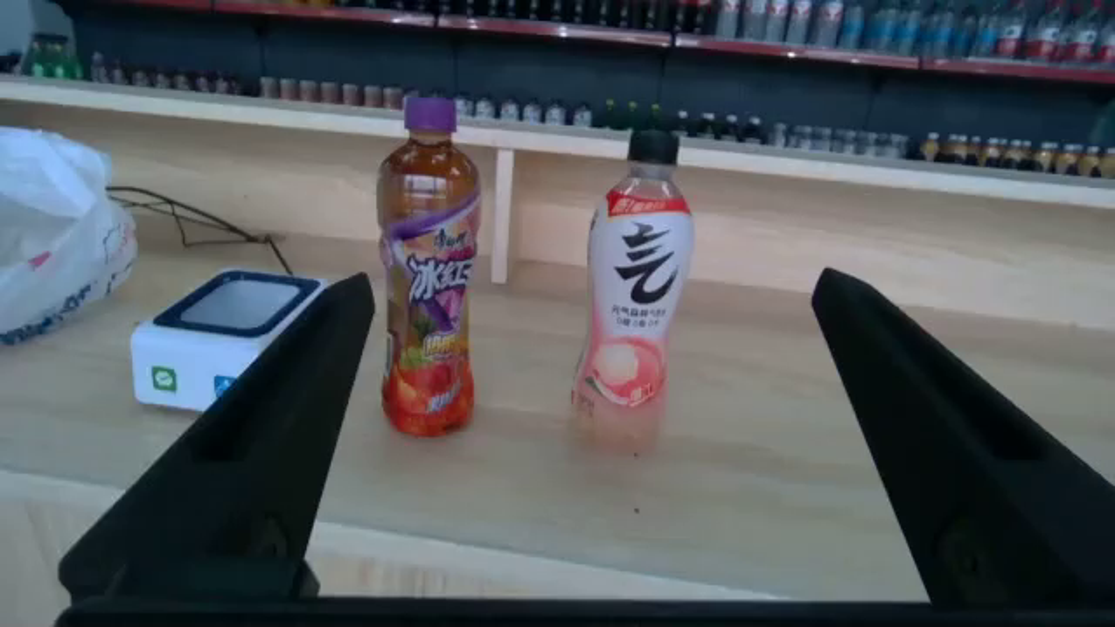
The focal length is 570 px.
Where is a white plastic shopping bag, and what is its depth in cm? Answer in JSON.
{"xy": [56, 235], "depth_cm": 52.7}
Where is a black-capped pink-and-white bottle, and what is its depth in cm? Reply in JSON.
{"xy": [636, 291], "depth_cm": 34.6}
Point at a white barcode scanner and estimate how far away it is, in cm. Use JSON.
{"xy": [225, 335], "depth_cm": 37.8}
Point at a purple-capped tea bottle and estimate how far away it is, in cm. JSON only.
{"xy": [429, 263], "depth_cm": 33.4}
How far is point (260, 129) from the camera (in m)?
0.74
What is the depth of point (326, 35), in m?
1.96
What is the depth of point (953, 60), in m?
1.66
